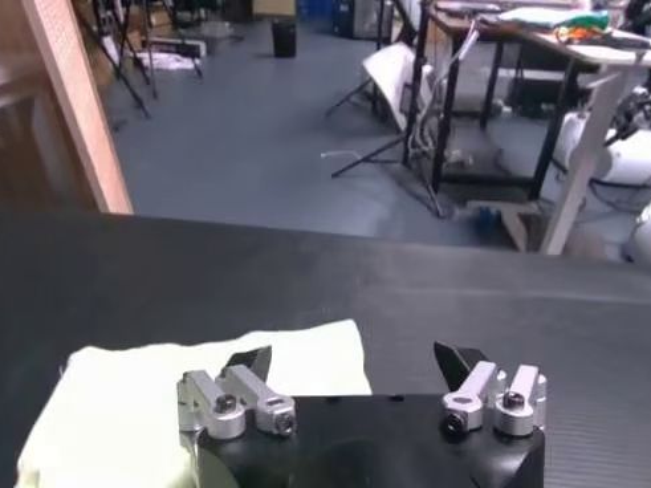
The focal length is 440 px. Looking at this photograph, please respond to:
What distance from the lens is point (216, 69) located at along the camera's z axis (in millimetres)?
4159

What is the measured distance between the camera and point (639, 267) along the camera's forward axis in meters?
0.337

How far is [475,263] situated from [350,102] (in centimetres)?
323.8

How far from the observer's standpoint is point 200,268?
325mm

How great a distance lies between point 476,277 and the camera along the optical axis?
1.056ft

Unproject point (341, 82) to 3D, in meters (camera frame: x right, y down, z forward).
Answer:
(0.141, -1.417, 3.858)

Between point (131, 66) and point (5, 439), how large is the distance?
4.502 m

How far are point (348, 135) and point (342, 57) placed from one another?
2.262 m

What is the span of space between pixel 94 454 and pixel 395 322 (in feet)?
0.589

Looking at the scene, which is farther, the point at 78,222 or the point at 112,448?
the point at 78,222

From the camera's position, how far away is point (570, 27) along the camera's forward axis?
127.0 cm

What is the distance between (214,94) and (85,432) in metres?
3.592

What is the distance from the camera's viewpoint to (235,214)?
199.1cm

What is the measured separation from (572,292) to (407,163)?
6.141ft

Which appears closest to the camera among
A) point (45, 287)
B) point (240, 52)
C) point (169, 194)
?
point (45, 287)

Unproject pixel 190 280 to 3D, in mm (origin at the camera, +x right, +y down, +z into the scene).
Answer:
(-97, 26, 314)

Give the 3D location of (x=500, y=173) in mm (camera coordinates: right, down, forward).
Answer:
(949, -384, 2348)

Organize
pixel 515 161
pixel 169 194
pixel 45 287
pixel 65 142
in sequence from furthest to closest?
1. pixel 515 161
2. pixel 169 194
3. pixel 65 142
4. pixel 45 287

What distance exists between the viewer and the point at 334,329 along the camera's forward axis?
273 mm

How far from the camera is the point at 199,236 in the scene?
361mm

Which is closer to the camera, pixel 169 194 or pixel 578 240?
pixel 578 240

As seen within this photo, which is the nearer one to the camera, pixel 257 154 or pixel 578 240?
pixel 578 240

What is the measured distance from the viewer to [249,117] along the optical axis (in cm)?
306.2
